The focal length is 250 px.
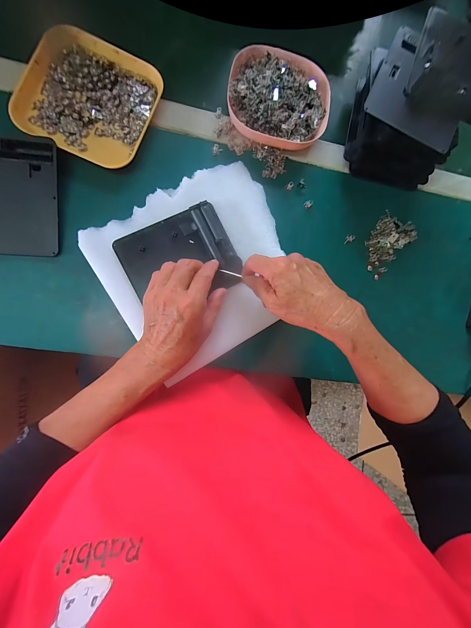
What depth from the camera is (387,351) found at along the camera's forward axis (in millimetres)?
250

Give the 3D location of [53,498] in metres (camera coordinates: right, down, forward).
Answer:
(-0.140, 0.142, 0.194)

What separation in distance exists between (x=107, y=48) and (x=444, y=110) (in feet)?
1.356

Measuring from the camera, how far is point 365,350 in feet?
0.791

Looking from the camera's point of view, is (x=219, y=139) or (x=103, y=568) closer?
(x=103, y=568)

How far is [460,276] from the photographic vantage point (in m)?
0.393

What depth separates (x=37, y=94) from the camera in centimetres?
30.6

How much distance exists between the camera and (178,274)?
268 mm

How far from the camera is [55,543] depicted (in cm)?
16.8

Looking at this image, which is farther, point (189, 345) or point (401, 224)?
point (401, 224)

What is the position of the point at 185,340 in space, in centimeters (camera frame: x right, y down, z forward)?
(-5.2, 2.7, 26.3)

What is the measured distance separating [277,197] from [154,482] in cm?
35.2

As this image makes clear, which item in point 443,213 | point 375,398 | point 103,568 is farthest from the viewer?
point 443,213

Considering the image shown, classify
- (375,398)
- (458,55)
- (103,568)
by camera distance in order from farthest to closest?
(458,55)
(375,398)
(103,568)

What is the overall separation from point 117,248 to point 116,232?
20mm

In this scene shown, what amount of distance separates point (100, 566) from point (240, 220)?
0.343 metres

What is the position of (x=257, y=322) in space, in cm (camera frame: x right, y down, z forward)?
(2.8, 1.1, 32.6)

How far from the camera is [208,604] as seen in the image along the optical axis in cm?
13.2

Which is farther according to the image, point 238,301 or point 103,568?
point 238,301

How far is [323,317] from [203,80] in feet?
1.194

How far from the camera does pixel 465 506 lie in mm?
229

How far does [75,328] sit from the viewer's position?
1.032 feet

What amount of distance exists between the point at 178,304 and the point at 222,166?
0.205m
